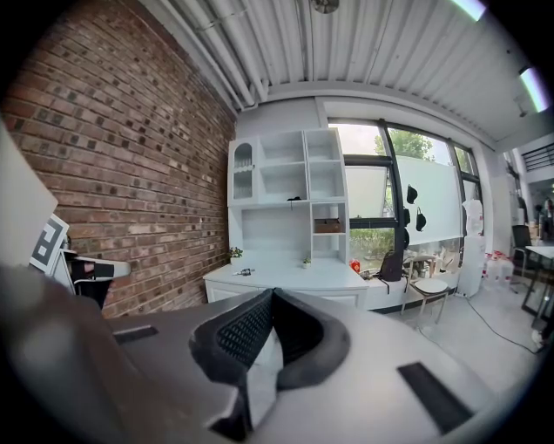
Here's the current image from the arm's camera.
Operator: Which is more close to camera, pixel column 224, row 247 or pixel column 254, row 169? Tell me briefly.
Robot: Pixel column 254, row 169.
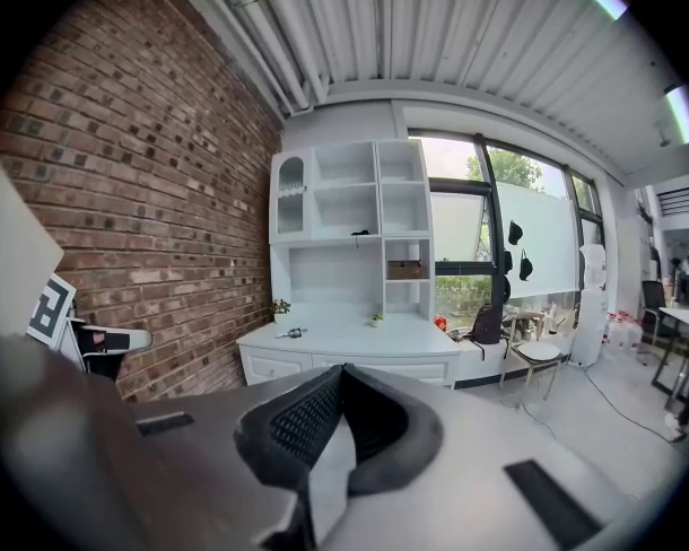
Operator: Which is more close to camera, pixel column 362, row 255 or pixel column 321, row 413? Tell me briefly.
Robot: Pixel column 321, row 413.
